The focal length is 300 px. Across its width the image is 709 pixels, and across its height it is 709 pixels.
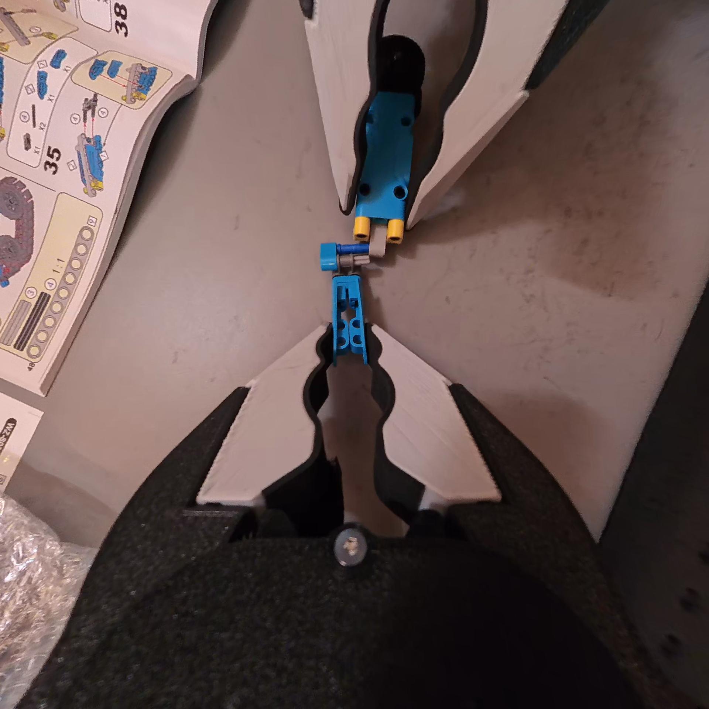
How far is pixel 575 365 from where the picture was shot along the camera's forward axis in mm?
156

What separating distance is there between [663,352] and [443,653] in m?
0.193

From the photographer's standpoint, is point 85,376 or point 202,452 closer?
point 202,452

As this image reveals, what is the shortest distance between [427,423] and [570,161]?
17.7 centimetres

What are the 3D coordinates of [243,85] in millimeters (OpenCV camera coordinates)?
(-61, -148, 163)

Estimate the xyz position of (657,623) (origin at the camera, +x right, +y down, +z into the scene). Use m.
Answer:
(0.132, 0.117, 0.130)

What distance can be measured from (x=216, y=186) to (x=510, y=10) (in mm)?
141

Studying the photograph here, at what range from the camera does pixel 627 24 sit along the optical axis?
0.544 ft

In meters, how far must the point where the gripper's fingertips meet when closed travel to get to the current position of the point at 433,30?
0.172

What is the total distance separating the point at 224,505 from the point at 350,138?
0.128 m

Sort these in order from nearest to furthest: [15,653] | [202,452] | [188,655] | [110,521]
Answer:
[188,655], [202,452], [15,653], [110,521]

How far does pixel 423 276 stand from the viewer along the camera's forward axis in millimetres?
158

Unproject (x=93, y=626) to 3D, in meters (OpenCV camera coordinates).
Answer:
(-0.040, 0.042, 0.045)

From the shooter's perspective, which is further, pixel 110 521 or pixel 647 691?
pixel 110 521

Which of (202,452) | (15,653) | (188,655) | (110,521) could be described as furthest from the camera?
(110,521)

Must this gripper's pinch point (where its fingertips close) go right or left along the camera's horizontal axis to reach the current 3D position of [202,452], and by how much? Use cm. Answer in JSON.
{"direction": "left", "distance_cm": 3.7}

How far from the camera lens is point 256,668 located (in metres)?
0.039

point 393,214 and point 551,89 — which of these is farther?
point 551,89

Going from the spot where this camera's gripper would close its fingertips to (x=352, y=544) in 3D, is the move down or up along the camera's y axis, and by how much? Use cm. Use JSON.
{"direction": "down", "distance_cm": 4.8}

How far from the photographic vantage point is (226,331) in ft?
0.512

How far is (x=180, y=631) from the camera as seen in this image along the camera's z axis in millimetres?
42

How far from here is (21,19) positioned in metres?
0.152

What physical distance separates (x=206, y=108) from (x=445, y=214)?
5.61 inches

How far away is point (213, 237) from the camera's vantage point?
159 millimetres

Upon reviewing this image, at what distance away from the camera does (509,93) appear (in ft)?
0.314

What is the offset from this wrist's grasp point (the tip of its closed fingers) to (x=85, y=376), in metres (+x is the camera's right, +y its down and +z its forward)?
(-0.140, 0.026, 0.002)

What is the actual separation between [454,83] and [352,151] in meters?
0.041
